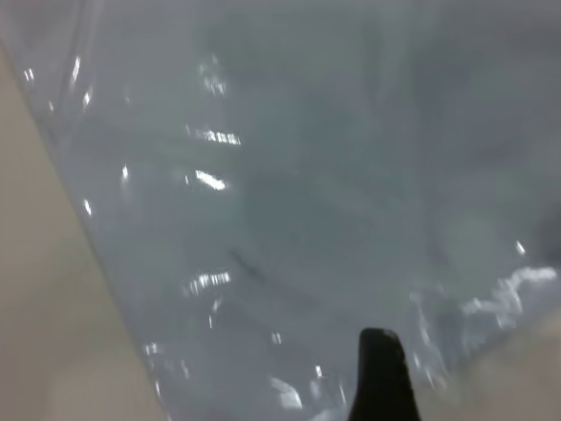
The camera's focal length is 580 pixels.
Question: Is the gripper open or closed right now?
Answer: Can't tell; only one dark tip is visible.

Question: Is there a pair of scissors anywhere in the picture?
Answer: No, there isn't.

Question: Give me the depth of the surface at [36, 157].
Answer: 11.0 inches.

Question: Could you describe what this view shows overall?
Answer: A shiny, greyish sheet of what looks like thin plastic fills most of the view, with bright glints along its wrinkles. It lies over a plain beige surface that shows at the left and lower right. A dark, rounded finger-like tip pokes in from the bottom edge, and the picture is rather blurry.

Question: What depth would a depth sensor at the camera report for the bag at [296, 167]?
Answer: 8.8 inches.

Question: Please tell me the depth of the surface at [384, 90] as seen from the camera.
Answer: 8.4 inches.

